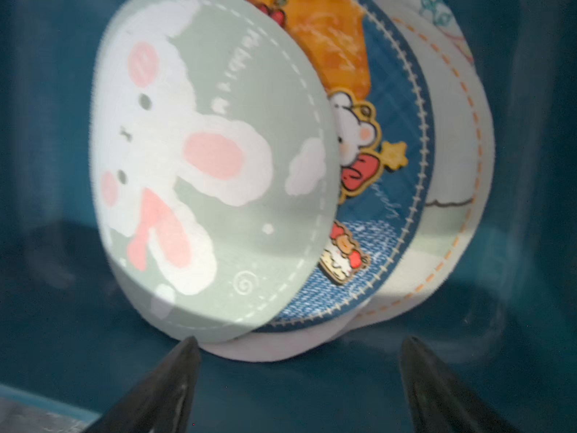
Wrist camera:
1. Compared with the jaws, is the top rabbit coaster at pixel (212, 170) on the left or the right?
Left, judging by the image.
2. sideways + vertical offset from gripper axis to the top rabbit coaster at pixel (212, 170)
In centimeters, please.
Shift 4.6 cm to the left and 4.9 cm up.
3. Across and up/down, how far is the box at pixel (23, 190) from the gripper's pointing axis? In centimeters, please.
To center the box at pixel (23, 190) on the tool axis, the gripper moves 19.4 cm to the left and 2.5 cm up.
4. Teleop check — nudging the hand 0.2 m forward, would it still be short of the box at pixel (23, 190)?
Nope
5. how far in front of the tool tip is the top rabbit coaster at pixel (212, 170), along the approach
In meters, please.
Roughly 0.063 m ahead of the tips.
